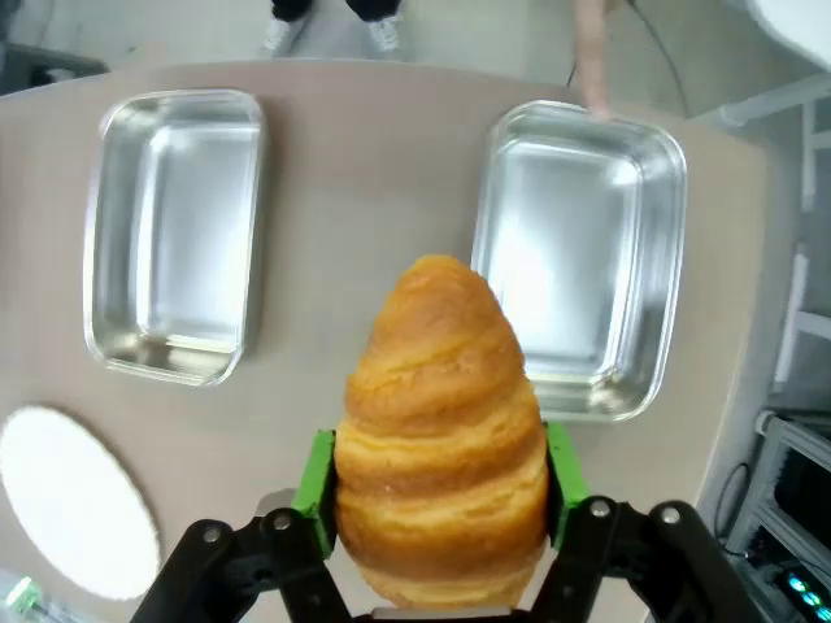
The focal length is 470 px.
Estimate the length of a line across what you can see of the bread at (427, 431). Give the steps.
True size ≈ 5.9 cm
Endpoints: (336, 431), (544, 431)
Size in the image = 544 − 336 = 208 px
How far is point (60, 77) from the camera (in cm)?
106.0
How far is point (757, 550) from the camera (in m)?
1.08
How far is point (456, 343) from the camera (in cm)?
11.7
